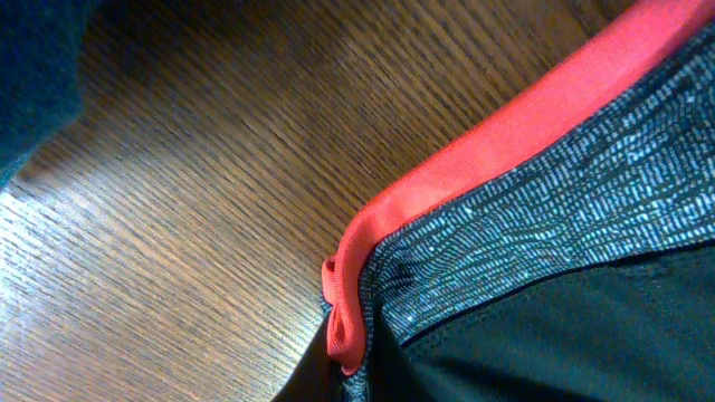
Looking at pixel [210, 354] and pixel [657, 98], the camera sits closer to pixel [657, 98].
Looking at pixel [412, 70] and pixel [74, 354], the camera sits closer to pixel [412, 70].
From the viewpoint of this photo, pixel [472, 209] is three inches away.
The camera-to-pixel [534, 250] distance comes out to three inches.
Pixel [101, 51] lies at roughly three inches from the camera.
